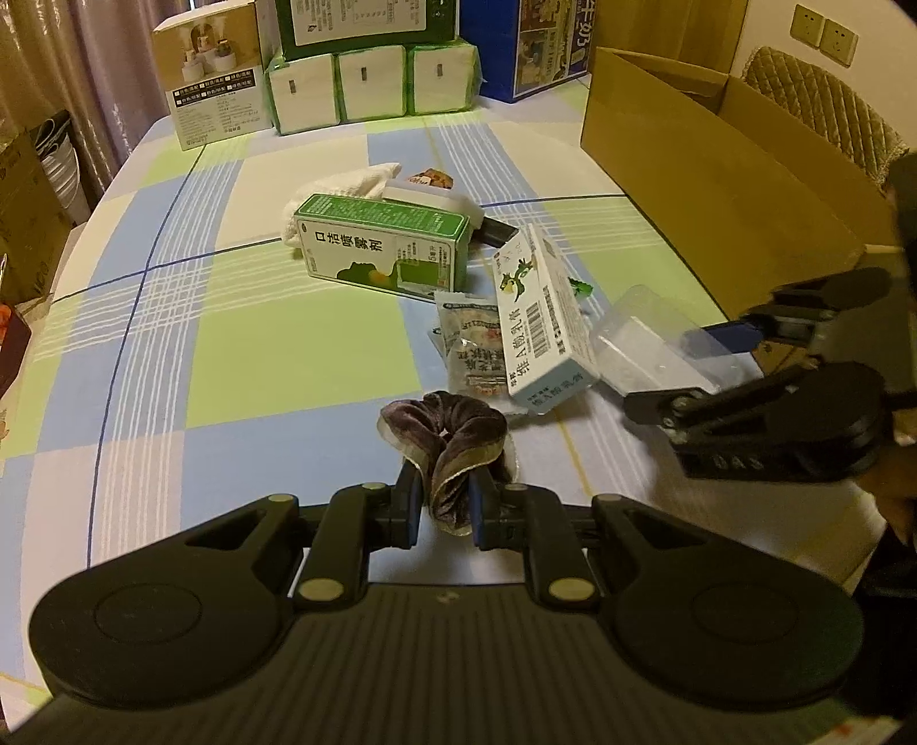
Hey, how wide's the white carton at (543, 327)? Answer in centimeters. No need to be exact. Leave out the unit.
4
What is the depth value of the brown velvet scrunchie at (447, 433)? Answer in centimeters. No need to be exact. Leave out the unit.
15
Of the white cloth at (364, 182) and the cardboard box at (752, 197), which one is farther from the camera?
white cloth
